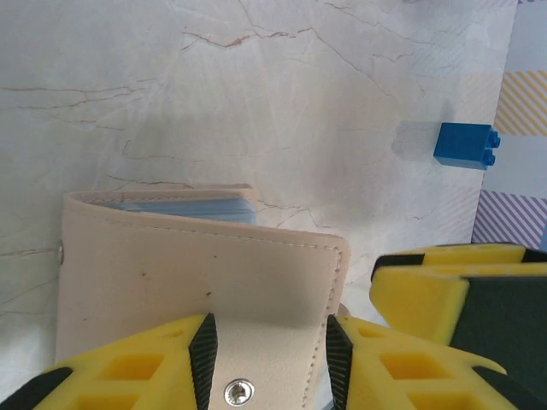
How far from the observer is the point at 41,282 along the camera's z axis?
94 mm

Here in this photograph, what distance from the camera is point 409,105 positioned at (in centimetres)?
24.4

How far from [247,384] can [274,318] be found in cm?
2.4

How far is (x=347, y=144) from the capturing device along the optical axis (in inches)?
7.66

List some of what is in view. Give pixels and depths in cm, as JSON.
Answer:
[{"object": "small blue block", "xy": [465, 146], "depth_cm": 28.5}]

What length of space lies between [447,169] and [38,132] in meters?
0.353

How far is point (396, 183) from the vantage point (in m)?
0.256

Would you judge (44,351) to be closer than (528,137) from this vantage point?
Yes

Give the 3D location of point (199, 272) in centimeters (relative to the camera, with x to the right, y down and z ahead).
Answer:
(-1.8, 1.8, 8.9)

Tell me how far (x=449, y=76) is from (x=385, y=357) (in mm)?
299

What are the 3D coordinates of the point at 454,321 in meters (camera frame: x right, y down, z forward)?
(0.060, 0.038, 0.108)

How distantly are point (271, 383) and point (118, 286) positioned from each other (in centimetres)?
5.5

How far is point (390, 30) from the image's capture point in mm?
203

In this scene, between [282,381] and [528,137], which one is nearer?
[282,381]

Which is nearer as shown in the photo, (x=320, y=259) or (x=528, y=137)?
(x=320, y=259)

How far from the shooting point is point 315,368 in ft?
0.345

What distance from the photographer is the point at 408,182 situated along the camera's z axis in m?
0.273

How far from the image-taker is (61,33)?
0.086 metres
